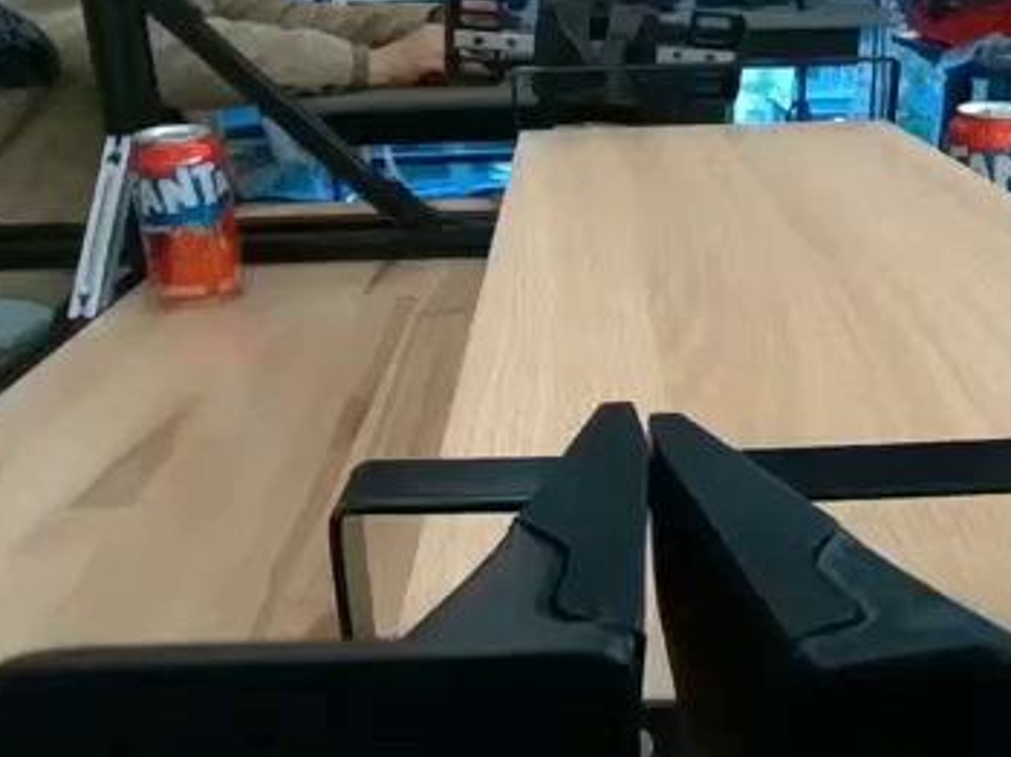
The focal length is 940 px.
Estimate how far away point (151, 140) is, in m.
0.676
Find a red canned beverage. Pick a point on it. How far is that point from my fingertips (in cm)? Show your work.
Where the fingertips would meet: pixel (664, 444), depth ≈ 10.9 cm
Red canned beverage: pixel (183, 195), depth ≈ 67.2 cm
Forward = object depth - fingertip depth = 67.2 - 10.9 = 56.3 cm
Right of the fingertips ≈ -29.3 cm
Down from the fingertips ≈ -8.4 cm
Straight-line distance = √(forward² + right² + down²) = √(56.3² + (-29.3)² + (-8.4)²) = 64.0 cm
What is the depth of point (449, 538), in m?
0.156
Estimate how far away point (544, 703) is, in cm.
3.5
